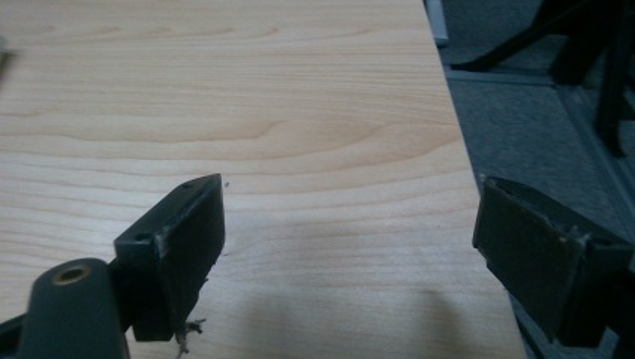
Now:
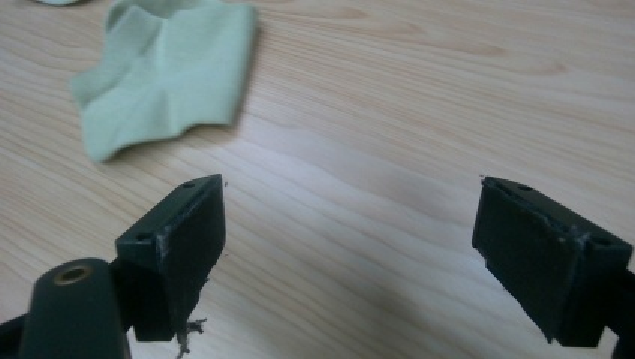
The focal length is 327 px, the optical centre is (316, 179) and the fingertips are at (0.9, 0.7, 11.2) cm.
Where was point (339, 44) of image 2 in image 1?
[93, 50]
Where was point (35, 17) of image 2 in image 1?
out of view
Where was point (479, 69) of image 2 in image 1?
[214, 42]
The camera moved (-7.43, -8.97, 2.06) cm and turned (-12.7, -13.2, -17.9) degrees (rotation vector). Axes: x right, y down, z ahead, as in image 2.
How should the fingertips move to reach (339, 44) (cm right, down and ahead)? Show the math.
Same point in image 1: (93, 50)
Lens distortion: small
Corrected for the turn = (93, 50) rotated by (12.7, 13.2, 17.9) degrees = (227, -77)
Parallax in y = -77 - 44 = -121 px
Pixels from centre = -77 - 179 = -256 px
Depth = (focal length × move down - pixels from centre × move ahead) / parallax = (327 × (-8.97) - (-256) × 2.06) / (-121) = (-2933.19 - (-527.36)) / (-121) = -2405.83 / (-121) = 19.9 cm
Right of the camera = (x - centre x) × depth / focal length = (339 - 316) × 19.9 / 327 = 1.4 cm
Down from the camera = (y - centre y) × depth / focal length = (44 - 179) × 19.9 / 327 = -8.2 cm
From the fingertips = (right, down, depth) - fingertips = (1.4, -8.2, 19.9) - (0.9, 0.7, 11.2) = (0.5, -8.9, 8.7) cm
Is that point where the fingertips would close? no
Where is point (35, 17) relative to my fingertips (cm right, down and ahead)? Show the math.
Same point in image 1: out of view, so can't triangulate
Depth ≈ 22.4 cm
Right of the camera ≈ -19.5 cm
Down from the camera ≈ -11.2 cm
From the fingertips = (right, down, depth) - fingertips = (-19.5, -11.2, 22.4) - (0.9, 0.7, 11.2) = (-20.4, -11.9, 11.2) cm
Is that point where the fingertips would close? no
